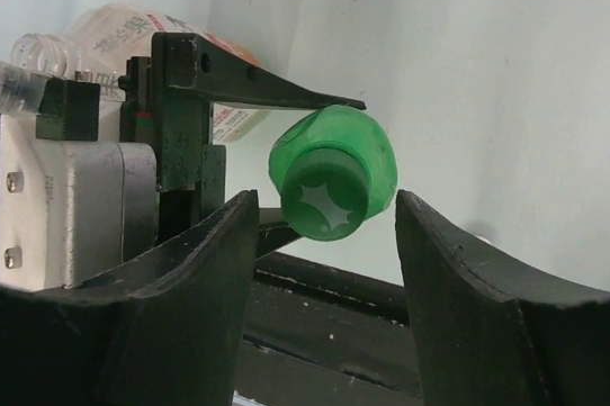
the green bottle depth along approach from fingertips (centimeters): 0.6
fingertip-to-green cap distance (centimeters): 0.6
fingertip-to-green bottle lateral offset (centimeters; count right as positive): 0.2
